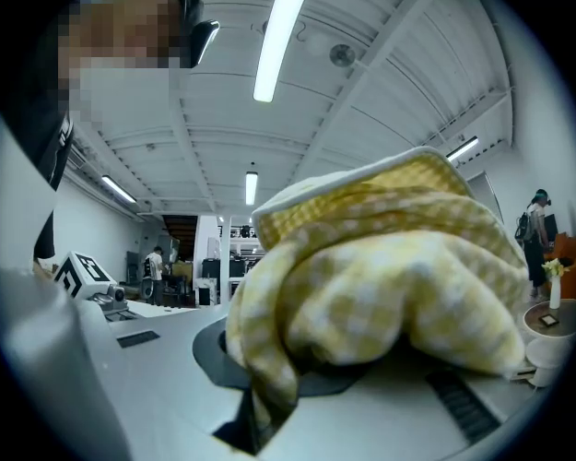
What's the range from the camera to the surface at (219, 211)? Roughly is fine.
Approximately 13 feet
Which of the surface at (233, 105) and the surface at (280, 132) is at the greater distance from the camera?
The surface at (280, 132)
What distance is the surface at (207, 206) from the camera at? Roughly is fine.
Approximately 13 feet
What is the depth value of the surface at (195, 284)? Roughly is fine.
Approximately 10 feet
